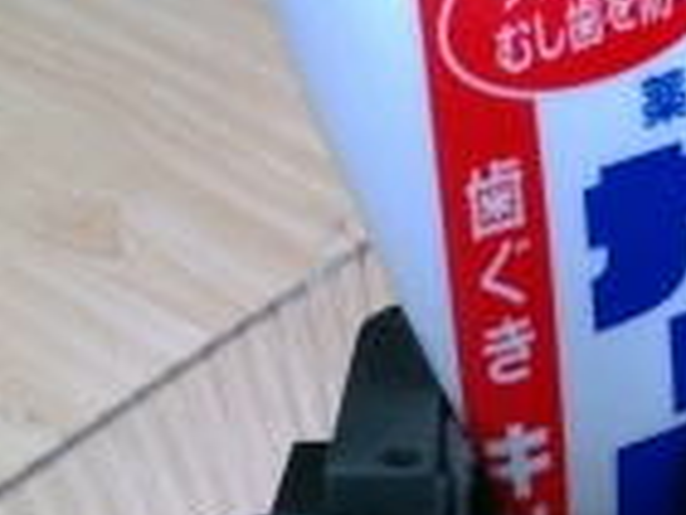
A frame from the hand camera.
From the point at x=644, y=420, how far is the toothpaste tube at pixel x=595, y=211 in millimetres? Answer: 18 mm
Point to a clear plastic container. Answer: not in frame
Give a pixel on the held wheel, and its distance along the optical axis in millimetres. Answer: no held wheel visible
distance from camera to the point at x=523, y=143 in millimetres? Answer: 70 mm
